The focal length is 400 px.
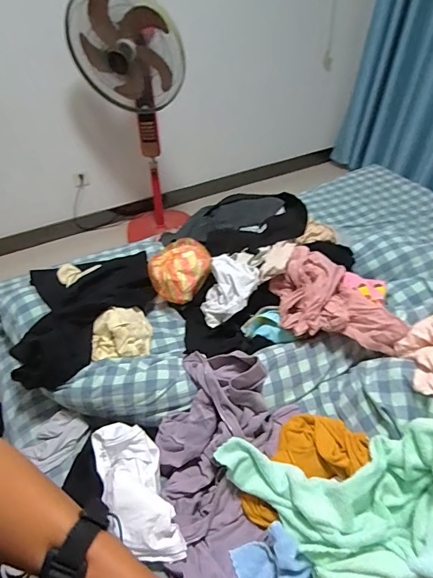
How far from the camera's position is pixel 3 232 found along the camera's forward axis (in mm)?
2143

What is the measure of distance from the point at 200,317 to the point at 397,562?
67.9 centimetres

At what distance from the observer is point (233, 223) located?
4.194ft

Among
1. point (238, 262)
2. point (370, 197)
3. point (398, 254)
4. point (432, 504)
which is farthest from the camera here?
point (370, 197)

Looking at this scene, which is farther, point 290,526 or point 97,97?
point 97,97

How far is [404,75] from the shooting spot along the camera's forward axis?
2.347m

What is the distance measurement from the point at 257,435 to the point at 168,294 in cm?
46.9

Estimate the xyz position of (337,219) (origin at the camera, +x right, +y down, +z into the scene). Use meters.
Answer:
(0.460, -0.268, 1.596)

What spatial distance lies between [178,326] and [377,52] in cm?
223.3

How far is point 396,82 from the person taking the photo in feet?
7.862

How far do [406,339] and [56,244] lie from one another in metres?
1.966

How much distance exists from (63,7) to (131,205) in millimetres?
1038

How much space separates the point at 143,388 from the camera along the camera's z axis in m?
0.872

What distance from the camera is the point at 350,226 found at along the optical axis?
157.2 cm

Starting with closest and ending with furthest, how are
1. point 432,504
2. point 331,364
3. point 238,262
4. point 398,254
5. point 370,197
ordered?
point 432,504
point 331,364
point 238,262
point 398,254
point 370,197

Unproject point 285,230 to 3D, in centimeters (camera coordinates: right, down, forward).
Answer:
(19.2, -16.8, 117.4)

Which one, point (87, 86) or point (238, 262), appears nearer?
point (238, 262)

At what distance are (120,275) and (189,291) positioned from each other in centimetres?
20.6

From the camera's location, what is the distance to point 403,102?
2.417 metres

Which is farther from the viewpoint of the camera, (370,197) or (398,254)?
(370,197)

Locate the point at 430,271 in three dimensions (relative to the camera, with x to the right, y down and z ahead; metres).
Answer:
(0.598, -0.047, 1.177)

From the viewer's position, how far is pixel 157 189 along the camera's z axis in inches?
81.76

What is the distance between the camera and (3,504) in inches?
11.92
